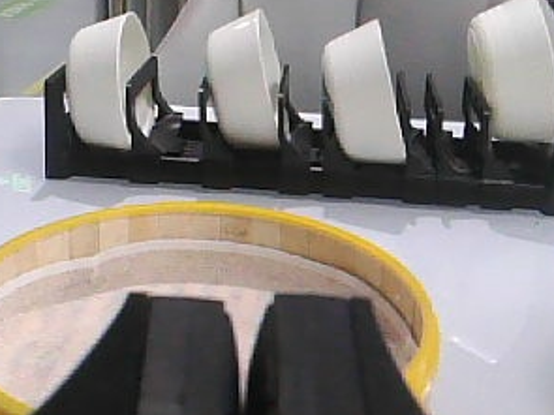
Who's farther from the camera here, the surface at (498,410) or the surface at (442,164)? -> the surface at (442,164)
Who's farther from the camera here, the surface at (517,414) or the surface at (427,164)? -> the surface at (427,164)
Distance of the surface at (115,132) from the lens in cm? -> 70.8 centimetres
